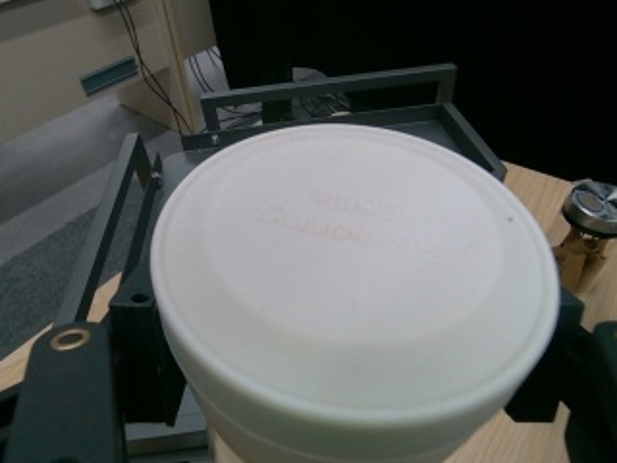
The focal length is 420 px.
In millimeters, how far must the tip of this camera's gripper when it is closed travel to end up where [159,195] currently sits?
323

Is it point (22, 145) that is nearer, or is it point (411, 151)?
point (411, 151)

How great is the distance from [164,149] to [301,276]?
1949 millimetres

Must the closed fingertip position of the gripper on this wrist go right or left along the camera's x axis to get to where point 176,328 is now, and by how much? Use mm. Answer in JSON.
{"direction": "left", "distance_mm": 22}

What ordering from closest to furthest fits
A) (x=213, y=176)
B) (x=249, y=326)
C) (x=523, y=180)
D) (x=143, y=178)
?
1. (x=249, y=326)
2. (x=213, y=176)
3. (x=143, y=178)
4. (x=523, y=180)

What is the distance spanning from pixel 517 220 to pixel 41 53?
1524 mm

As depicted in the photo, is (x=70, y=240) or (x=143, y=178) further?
(x=70, y=240)

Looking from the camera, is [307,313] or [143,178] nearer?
[307,313]

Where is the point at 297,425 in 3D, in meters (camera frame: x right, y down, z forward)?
(-0.002, 0.027, 0.059)

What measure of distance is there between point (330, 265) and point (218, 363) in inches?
1.00

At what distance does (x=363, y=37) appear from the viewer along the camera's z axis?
134.6 centimetres

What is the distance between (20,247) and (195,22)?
3.529 feet

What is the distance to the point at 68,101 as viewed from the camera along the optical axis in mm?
1349

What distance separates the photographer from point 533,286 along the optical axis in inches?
2.92

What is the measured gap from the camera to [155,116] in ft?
6.627

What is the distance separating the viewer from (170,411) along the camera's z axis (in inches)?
3.36

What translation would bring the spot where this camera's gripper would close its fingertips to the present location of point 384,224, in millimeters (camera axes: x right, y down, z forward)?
(13, -9, -33)

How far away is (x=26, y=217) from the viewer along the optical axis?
4.908 ft

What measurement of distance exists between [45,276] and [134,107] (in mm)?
1119

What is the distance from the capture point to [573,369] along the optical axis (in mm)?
80

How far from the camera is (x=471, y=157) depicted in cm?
39.6

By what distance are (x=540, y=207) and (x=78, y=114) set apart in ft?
7.224

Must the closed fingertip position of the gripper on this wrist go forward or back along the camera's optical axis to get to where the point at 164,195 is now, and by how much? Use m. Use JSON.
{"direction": "forward", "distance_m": 0.285}

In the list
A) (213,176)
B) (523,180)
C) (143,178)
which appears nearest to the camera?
(213,176)

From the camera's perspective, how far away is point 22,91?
4.017ft

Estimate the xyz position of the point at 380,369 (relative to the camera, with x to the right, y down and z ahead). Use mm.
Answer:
(10, 20, 62)

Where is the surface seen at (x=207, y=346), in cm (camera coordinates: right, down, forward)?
(-1.5, 1.8, 6.3)
